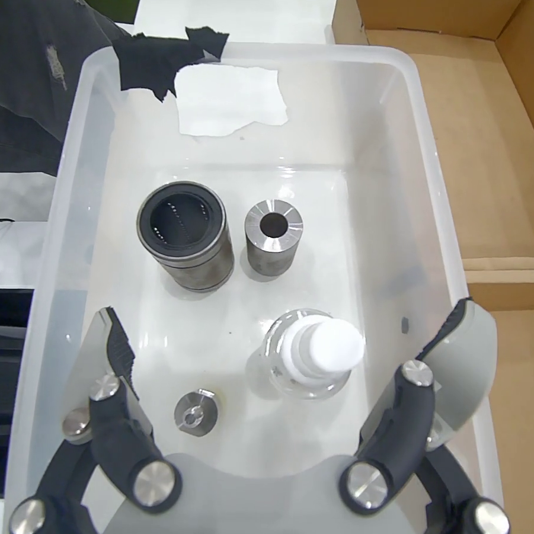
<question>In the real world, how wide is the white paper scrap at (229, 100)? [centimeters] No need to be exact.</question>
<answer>Somewhere near 5 centimeters.</answer>
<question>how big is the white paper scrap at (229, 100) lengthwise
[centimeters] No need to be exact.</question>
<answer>I'd put the white paper scrap at (229, 100) at 7 centimeters.</answer>
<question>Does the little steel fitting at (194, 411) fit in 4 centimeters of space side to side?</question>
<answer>Yes</answer>
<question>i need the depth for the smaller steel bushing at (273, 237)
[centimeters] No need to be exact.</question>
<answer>I'd estimate 20 centimeters.</answer>
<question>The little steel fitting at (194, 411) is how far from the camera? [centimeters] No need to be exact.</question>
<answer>Looks like 16 centimeters.</answer>
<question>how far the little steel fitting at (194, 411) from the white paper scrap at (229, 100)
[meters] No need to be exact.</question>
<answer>Somewhere around 0.20 meters.</answer>
